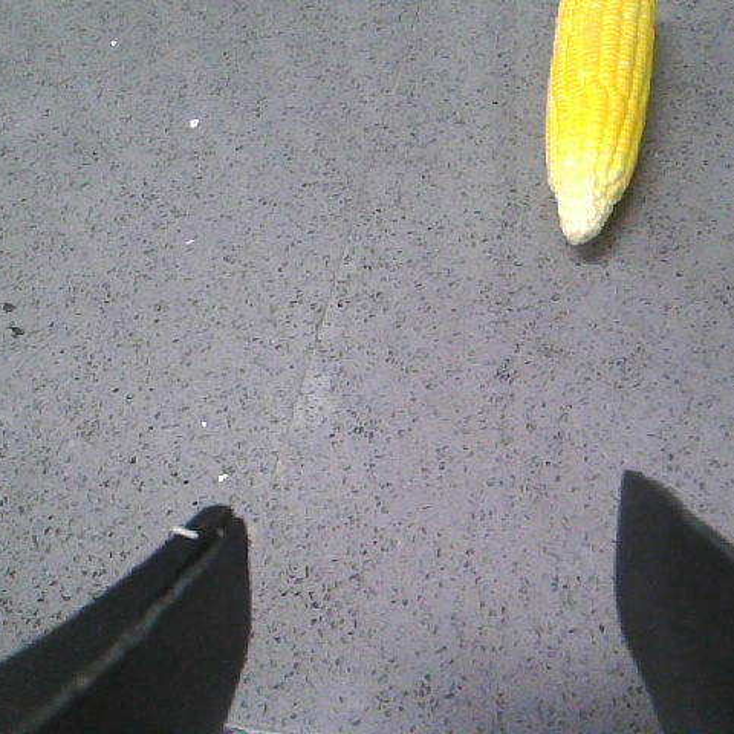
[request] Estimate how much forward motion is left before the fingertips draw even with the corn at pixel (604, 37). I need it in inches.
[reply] The axial distance from the jaws to the corn at pixel (604, 37) is 11.7 in.
